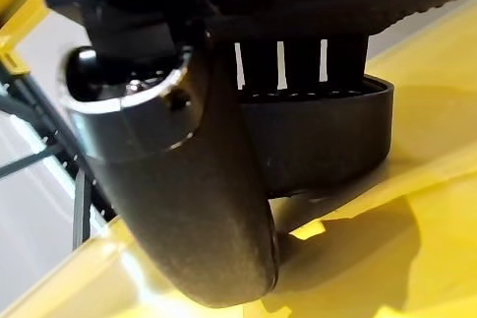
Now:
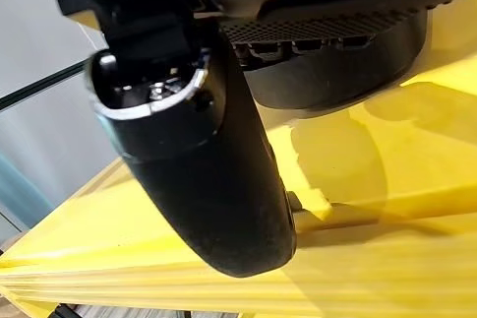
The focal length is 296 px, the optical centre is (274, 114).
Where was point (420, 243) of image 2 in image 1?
out of view
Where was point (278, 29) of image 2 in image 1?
on the gripper
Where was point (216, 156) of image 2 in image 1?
on the gripper
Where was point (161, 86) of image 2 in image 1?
moved
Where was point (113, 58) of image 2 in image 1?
on the gripper
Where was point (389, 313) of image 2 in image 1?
out of view
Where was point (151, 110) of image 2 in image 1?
moved
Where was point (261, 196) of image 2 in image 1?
on the gripper
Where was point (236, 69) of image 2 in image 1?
on the gripper
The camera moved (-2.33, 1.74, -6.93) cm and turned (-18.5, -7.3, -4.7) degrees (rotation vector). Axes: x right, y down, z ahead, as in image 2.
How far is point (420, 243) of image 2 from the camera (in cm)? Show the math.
Same point in image 1: out of view, so can't triangulate
Depth ≈ 9.4 cm
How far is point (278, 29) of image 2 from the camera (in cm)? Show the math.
Same point in image 1: it moves with the camera, so can't triangulate
Depth ≈ 7.0 cm
